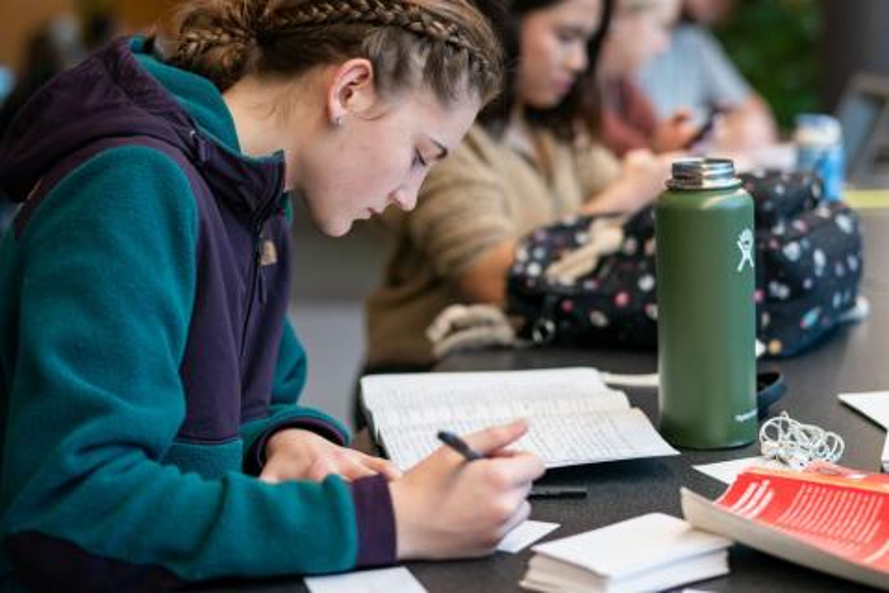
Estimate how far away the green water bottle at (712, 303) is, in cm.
242.1
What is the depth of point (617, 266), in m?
2.905
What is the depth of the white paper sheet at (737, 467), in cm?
237.6
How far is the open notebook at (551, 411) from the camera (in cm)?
255.6
